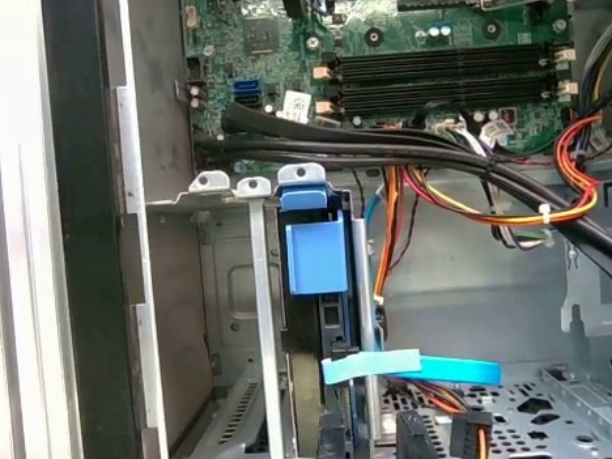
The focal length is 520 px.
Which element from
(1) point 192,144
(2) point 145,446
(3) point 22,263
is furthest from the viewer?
(3) point 22,263

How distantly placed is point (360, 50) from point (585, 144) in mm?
151

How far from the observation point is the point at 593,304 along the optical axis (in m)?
0.281

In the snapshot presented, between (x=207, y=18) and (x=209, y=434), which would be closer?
(x=209, y=434)

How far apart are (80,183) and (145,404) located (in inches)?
3.17

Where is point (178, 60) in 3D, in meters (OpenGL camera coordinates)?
(-0.078, 0.104, -0.323)

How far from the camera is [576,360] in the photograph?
0.335m

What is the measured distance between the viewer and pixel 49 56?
179mm

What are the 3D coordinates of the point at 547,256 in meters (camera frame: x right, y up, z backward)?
(0.164, -0.019, -0.340)

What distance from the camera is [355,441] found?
202mm

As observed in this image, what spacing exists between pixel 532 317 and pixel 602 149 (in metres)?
0.118

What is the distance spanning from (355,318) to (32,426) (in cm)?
28.4

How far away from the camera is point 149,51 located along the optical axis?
0.917 feet

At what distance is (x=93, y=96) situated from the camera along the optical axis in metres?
0.179

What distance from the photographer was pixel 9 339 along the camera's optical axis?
0.366 metres

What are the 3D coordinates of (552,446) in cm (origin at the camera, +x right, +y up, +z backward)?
(12.0, -10.6, -24.3)

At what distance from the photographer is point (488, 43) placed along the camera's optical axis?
0.321 m

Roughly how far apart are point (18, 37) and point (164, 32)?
0.124m

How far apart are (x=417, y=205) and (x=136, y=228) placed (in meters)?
0.209

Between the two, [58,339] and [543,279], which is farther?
[58,339]

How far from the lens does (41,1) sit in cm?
17.9

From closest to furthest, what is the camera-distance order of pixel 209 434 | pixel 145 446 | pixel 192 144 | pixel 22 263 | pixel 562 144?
pixel 145 446, pixel 209 434, pixel 562 144, pixel 192 144, pixel 22 263
